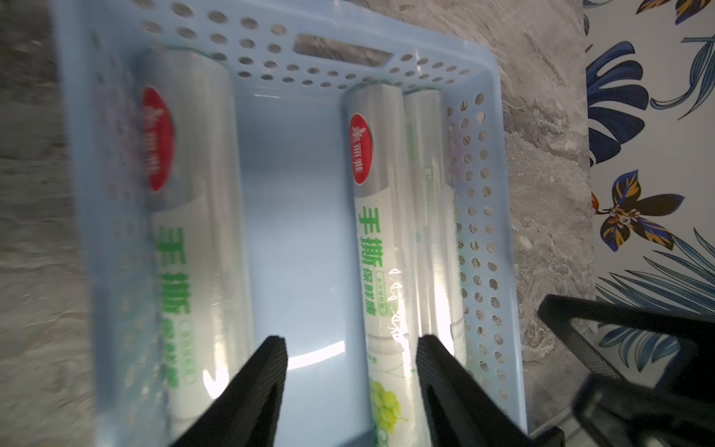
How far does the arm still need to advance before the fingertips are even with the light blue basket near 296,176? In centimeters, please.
12.2 centimeters
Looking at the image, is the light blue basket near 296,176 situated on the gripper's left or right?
Left
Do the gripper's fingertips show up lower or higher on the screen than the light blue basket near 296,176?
Lower
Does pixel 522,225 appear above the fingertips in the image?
Yes
